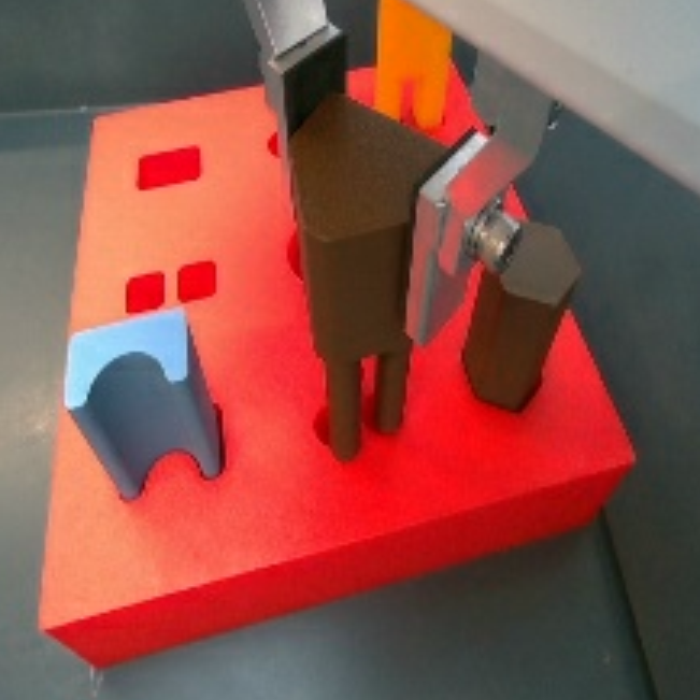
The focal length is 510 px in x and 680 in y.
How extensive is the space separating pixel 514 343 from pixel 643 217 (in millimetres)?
128

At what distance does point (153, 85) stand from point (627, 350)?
35.5 centimetres

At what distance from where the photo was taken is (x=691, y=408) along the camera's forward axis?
0.720ft

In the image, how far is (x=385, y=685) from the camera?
21.0 cm

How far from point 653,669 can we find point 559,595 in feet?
0.13

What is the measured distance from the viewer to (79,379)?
6.21 inches

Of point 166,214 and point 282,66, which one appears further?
point 166,214

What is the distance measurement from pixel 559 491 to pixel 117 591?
171 mm

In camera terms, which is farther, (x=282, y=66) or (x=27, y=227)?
(x=27, y=227)

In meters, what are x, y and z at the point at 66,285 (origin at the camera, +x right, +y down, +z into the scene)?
(-0.176, -0.030, 0.309)

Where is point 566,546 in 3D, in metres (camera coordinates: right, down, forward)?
(0.101, 0.069, 0.236)

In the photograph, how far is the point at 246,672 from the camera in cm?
21.2

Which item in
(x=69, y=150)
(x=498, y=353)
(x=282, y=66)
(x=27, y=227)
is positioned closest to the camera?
(x=282, y=66)

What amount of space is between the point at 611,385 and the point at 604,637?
8.9cm

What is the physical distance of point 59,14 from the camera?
34.8cm

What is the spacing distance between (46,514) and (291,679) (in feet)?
0.44

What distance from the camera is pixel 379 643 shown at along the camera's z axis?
218mm

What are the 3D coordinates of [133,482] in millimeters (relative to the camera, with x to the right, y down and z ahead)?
(-81, 37, 188)

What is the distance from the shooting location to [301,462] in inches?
7.90

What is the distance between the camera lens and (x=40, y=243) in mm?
325

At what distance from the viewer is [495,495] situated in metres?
0.20

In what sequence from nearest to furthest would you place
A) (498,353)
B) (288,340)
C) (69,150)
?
(498,353)
(288,340)
(69,150)

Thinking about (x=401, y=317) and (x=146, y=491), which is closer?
(x=401, y=317)
